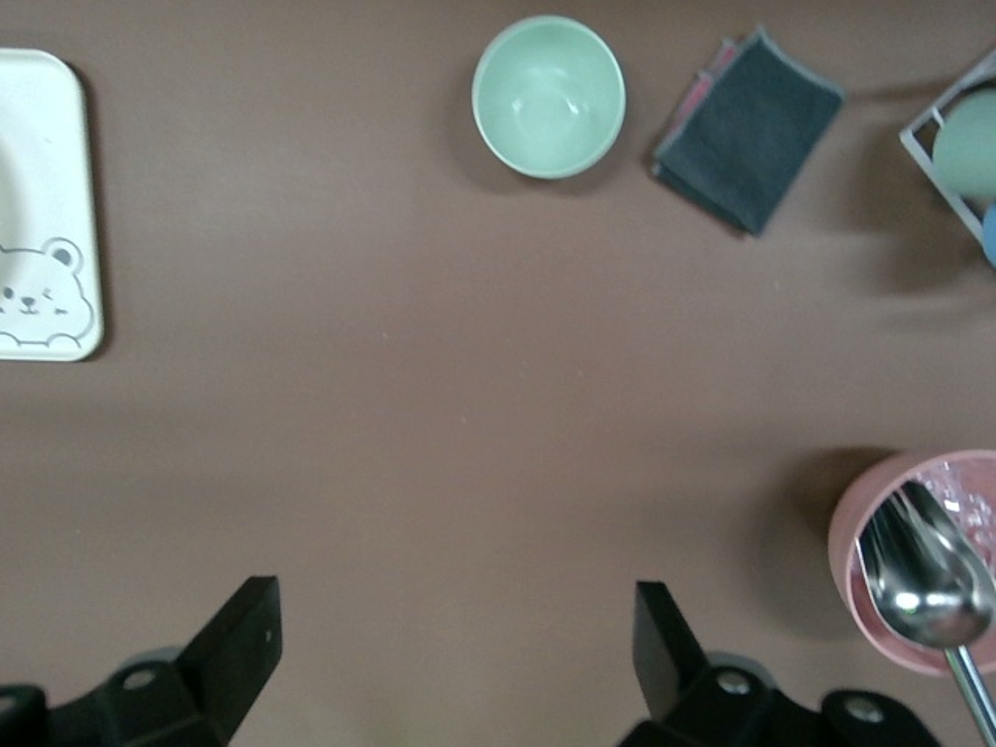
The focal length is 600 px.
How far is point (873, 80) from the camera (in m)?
0.52
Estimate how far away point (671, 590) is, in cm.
59.5
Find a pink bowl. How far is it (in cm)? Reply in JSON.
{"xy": [866, 494], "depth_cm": 50.2}
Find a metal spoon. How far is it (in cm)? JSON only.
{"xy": [931, 587], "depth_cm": 51.2}
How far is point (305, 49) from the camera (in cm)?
51.7
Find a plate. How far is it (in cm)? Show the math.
Position in the image: (50, 271)
Edge pixels: (51, 56), (51, 360)
Span in the image = 360 - 56 = 304 px
Real span ≈ 26.6 cm
Depth = focal length · real span / span in the image = 600 · 26.6 / 304 = 52.5 cm
